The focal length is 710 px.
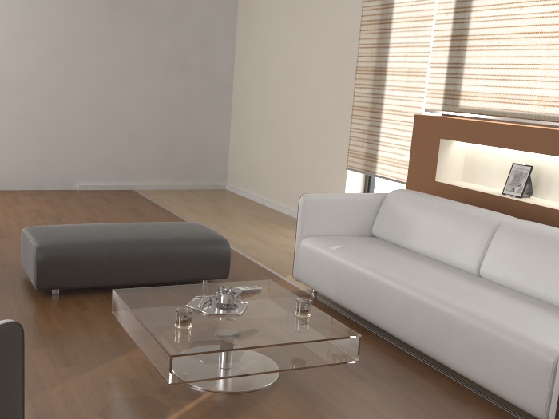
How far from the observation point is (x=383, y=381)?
344 centimetres

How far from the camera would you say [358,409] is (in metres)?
3.11

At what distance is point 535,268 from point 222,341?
1785 mm

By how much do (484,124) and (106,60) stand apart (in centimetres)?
471

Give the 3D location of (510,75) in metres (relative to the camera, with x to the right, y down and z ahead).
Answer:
(1.52, -0.89, 4.84)

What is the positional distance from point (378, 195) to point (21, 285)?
2.48 meters

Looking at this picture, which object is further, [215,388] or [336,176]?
[336,176]

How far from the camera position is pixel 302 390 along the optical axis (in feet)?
10.7

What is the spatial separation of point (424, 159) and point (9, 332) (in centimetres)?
404

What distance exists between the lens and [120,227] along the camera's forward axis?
475 centimetres

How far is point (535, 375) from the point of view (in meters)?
3.02

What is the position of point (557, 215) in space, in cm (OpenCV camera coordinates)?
(167, 4, 441)

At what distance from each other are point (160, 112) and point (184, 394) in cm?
579

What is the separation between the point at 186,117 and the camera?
861cm

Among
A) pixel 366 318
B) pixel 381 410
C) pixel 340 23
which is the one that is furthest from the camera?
pixel 340 23

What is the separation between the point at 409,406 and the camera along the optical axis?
125 inches

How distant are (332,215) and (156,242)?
3.99 ft

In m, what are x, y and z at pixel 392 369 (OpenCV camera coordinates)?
(0.57, 0.81, 3.60)

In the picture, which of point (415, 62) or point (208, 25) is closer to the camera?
point (415, 62)

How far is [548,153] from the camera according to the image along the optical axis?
4.47 meters

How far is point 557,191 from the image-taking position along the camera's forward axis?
472 cm

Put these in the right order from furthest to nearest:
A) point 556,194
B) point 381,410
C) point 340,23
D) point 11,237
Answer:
point 340,23, point 11,237, point 556,194, point 381,410

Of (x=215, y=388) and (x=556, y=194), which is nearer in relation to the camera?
(x=215, y=388)
